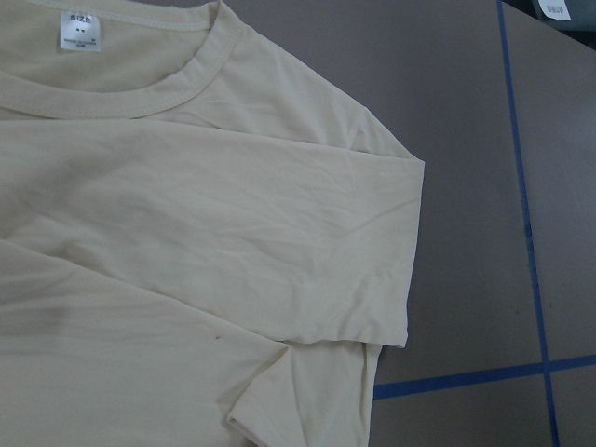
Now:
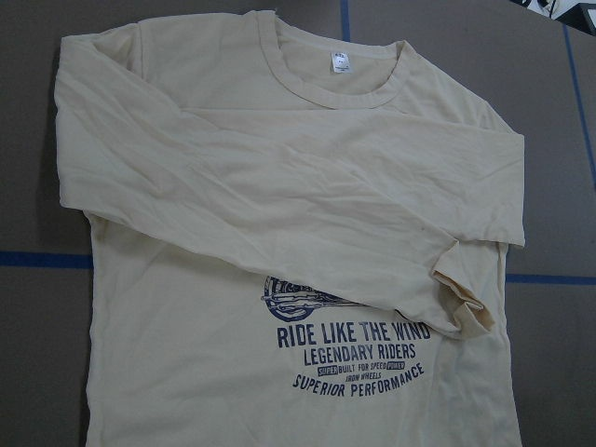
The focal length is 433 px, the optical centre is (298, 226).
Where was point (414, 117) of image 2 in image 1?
[230, 134]
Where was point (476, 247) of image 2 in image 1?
[326, 350]
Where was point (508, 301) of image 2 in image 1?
[376, 434]
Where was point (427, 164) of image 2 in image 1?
[247, 215]
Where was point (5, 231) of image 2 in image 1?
out of view
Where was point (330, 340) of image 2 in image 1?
out of view
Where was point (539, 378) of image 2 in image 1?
out of view
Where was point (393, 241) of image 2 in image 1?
[152, 368]
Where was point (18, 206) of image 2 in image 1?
out of view
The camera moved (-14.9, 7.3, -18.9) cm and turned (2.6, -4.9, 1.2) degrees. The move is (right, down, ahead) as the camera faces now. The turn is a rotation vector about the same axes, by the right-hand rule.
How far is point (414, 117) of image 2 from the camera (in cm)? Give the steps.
Match in image 1: (230, 134)
Lens distortion: small
Without the rotation = (230, 134) rotated by (-2.6, 4.9, -1.2) degrees = (266, 156)
Disparity in x = 266 - 414 = -148 px
Pixels from centre = 266 - 298 = -32 px
Depth = (focal length * move right - pixels from centre * move ahead) / disparity = (433 * (-14.9) - (-32) * (-18.9)) / (-148) = (-6451.7 - 604.8) / (-148) = -7056.5 / (-148) = 47.7 cm
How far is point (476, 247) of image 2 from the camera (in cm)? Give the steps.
Match in image 1: (326, 350)
Lens distortion: small
Without the rotation = (326, 350) rotated by (-2.6, 4.9, -1.2) degrees = (367, 372)
Disparity in y = 372 - 247 = 125 px
Pixels from centre = 372 - 226 = 146 px
Depth = (focal length * move down - pixels from centre * move ahead) / disparity = (433 * 7.3 - 146 * (-18.9)) / 125 = (3160.9 - (-2759.4)) / 125 = 5920.3 / 125 = 47.4 cm
